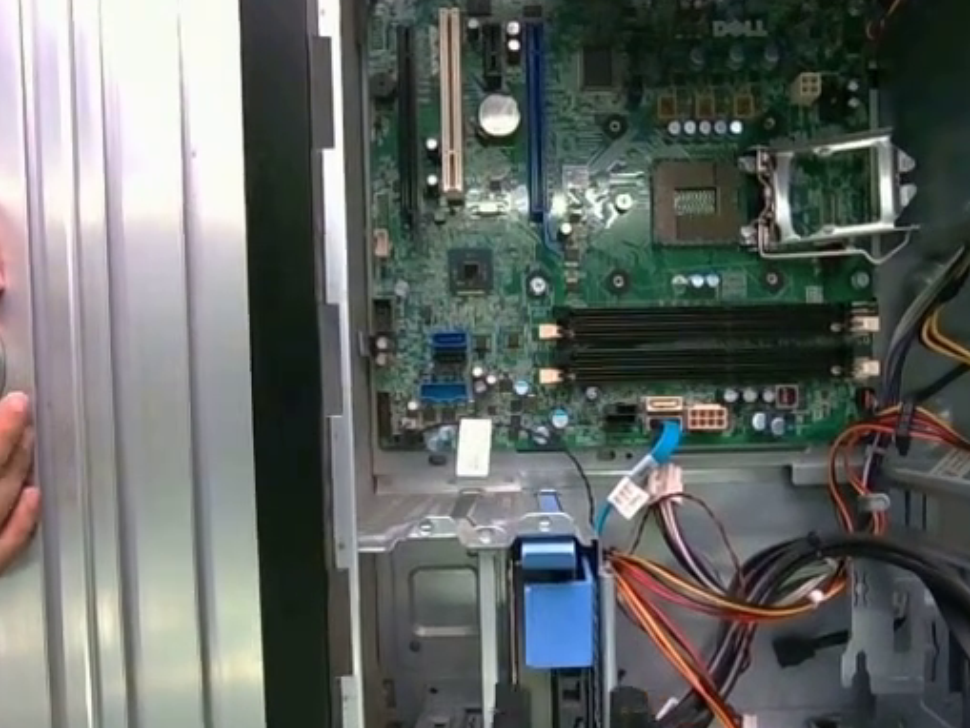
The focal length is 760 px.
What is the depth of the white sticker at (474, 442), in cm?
32.2
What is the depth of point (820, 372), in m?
0.364
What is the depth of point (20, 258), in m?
0.379
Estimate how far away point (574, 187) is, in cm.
36.5
